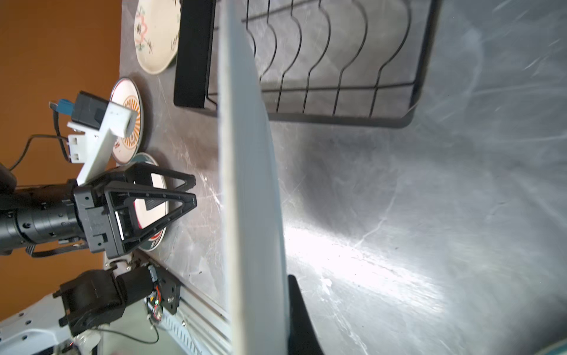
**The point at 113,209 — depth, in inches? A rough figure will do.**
7 inches

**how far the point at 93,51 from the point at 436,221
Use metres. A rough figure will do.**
0.83 metres

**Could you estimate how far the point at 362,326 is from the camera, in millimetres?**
231 millimetres

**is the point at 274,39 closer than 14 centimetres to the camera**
no

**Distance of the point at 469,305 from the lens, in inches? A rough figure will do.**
7 inches

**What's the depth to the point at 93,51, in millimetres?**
525 millimetres

